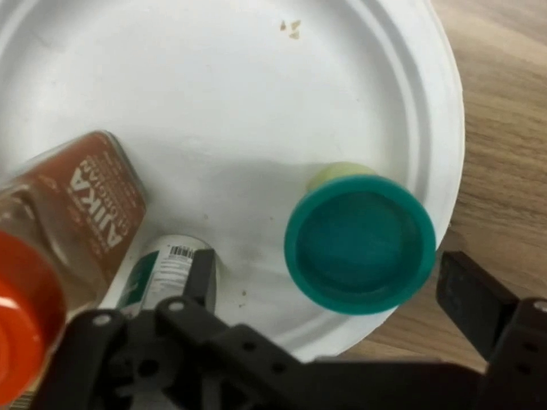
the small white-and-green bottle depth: 0.16 metres
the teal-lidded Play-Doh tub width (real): 0.05 metres
